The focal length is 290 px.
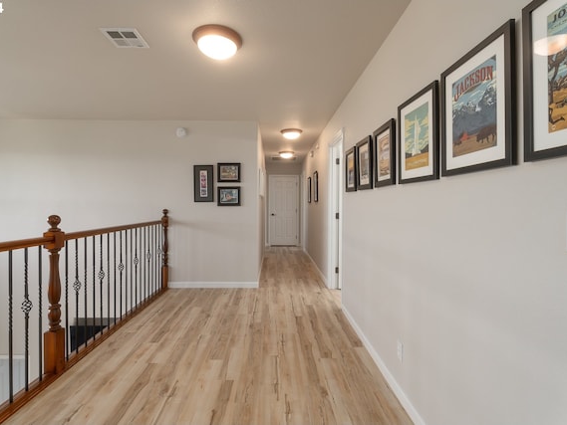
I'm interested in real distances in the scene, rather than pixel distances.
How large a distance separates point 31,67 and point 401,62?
313cm

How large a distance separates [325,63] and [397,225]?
5.08 feet

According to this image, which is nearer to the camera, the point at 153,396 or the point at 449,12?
the point at 449,12

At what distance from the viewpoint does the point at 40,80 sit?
2838mm

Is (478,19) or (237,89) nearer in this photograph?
(478,19)

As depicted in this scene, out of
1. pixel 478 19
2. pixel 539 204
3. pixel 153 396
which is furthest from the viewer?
pixel 153 396

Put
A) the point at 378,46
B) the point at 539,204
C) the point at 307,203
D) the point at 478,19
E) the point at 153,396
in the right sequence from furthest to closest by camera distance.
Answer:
the point at 307,203 → the point at 378,46 → the point at 153,396 → the point at 478,19 → the point at 539,204

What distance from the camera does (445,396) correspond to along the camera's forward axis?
1.35 meters

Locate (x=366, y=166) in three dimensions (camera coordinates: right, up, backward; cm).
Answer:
(73, 40, -258)

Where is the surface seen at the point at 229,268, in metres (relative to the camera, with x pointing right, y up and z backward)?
(-0.80, -0.82, -4.27)

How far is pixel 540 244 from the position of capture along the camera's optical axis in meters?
0.89

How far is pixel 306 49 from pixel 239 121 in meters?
2.13

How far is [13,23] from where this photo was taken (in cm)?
195

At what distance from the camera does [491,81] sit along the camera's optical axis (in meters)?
1.07

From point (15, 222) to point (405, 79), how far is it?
17.2 feet

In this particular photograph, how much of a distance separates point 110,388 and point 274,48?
8.78 feet

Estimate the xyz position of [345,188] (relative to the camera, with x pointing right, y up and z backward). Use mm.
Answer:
(710, 277, -3379)

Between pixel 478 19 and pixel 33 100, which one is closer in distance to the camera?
pixel 478 19

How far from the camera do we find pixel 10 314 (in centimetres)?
158

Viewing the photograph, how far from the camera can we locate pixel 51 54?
2.36 m

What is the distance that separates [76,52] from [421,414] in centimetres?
348

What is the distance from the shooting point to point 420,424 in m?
1.56

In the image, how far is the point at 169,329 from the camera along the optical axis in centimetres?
275
